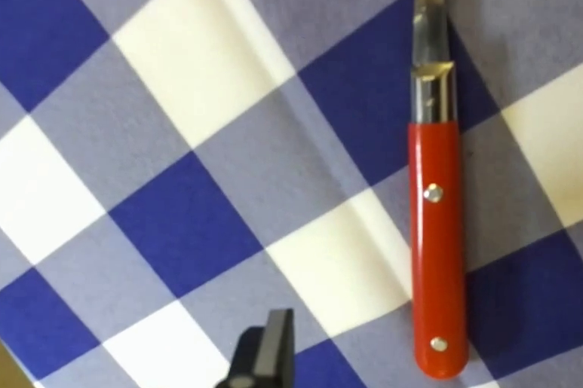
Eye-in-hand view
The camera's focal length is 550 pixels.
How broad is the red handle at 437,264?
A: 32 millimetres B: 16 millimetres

B

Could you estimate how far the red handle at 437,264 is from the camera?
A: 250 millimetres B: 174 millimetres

B

